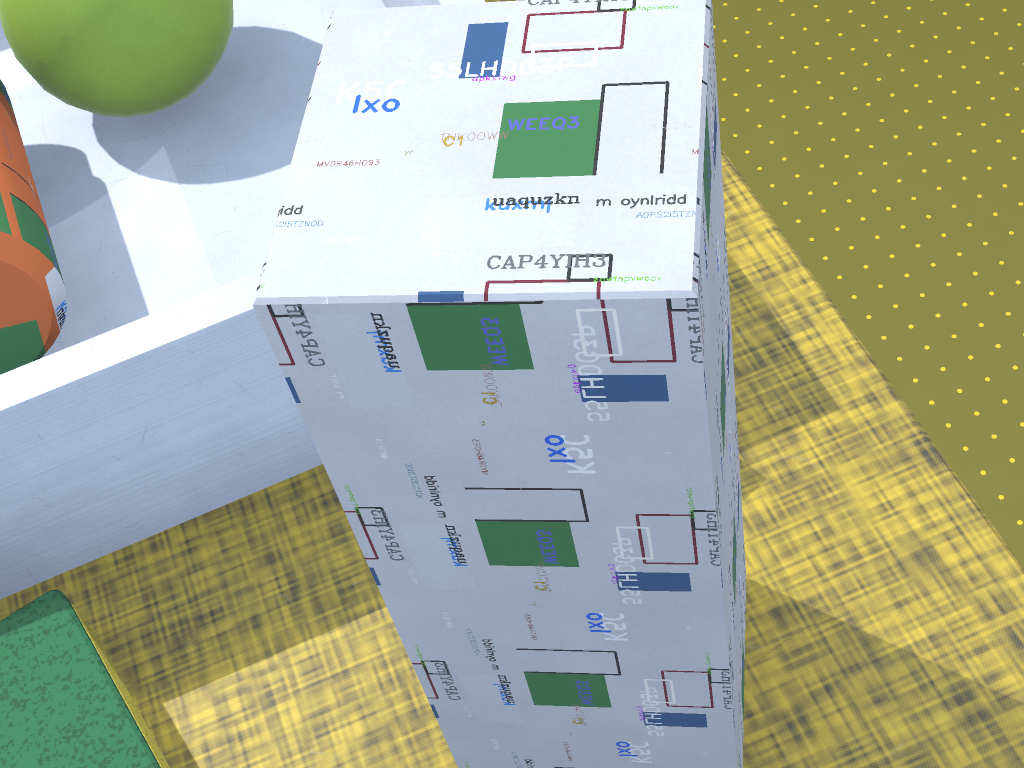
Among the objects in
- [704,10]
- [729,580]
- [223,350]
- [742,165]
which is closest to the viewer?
[704,10]

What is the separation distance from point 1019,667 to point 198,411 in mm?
233

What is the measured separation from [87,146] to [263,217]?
3.44 inches

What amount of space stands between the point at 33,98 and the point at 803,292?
0.313 metres

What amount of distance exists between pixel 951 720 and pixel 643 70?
0.214 m

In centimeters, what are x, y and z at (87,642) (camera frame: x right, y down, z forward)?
(-11.4, 7.0, 40.8)

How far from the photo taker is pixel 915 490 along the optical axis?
431 millimetres

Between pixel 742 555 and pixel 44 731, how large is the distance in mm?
187

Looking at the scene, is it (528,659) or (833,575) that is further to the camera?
(833,575)

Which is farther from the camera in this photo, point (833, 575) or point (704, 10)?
point (833, 575)

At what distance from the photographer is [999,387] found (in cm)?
118.6

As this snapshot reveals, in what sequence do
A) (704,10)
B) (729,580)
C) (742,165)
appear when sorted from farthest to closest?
1. (742,165)
2. (729,580)
3. (704,10)

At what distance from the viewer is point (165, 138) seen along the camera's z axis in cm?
56.8

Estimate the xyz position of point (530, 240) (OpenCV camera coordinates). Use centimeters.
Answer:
(0.3, -2.2, 23.3)

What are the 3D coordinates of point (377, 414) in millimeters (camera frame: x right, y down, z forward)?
(-23, 5, 255)

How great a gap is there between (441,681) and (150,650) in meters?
0.135

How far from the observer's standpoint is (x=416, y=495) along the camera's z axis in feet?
0.900

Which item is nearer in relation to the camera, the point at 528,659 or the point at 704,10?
the point at 704,10

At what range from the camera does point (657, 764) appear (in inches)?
14.14

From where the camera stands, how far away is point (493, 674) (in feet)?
1.082

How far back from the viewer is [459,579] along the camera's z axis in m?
0.297

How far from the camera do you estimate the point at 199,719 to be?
0.421m

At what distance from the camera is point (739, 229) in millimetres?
501
